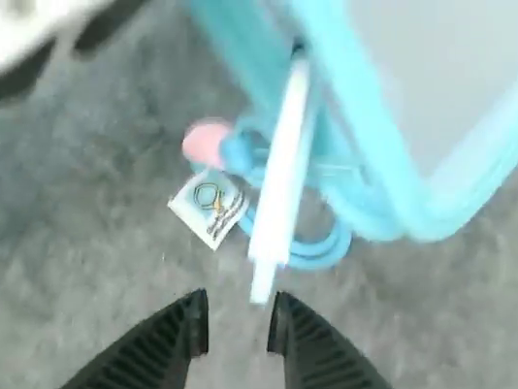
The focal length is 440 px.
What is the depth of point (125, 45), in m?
0.188
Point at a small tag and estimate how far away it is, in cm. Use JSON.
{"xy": [210, 208], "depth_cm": 19.4}
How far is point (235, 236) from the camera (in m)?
0.208
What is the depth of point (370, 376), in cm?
9.7
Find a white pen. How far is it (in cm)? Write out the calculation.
Pixel: (278, 185)
Edge pixels: (257, 303), (309, 63)
Apparent span = sqrt((309 - 257)^2 + (303 - 63)^2) = 246 px
True span ≈ 6.2 cm
Depth = focal length * true span / apparent span = 440 * 6.2 / 246 = 11.1 cm
